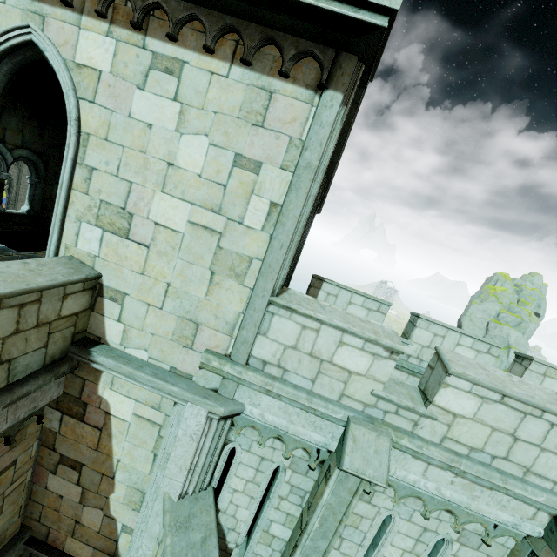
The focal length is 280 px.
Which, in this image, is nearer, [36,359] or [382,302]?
[36,359]

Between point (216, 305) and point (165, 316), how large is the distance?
915 mm

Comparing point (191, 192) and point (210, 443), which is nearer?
point (191, 192)

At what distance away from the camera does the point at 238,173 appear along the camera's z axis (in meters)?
4.14

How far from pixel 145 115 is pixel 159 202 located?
4.19 feet

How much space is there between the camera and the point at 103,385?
5.07 meters

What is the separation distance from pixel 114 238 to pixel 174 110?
2210 millimetres

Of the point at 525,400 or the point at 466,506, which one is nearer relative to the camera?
the point at 525,400

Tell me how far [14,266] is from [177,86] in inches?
132

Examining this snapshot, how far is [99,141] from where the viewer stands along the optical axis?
435 cm

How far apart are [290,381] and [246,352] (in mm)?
859

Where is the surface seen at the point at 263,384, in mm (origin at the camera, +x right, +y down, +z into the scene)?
(-243, 1686, 4441)

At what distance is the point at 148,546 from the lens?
16.8ft

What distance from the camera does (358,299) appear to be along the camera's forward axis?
757 cm

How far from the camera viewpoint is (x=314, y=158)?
3.90 meters

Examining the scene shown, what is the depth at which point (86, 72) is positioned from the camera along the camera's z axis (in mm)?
4207

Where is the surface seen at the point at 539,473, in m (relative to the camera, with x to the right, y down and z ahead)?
(3.96, 2.95, 4.23)

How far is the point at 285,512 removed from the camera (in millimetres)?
5227

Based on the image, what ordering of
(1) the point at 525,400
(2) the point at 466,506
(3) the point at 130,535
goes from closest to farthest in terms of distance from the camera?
(1) the point at 525,400, (2) the point at 466,506, (3) the point at 130,535

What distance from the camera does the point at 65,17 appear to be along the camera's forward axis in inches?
162

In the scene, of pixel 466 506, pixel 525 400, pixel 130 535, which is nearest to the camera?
pixel 525 400

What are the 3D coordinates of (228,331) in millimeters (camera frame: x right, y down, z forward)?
(-821, 863, 4566)

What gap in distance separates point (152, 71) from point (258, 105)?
1.66 metres
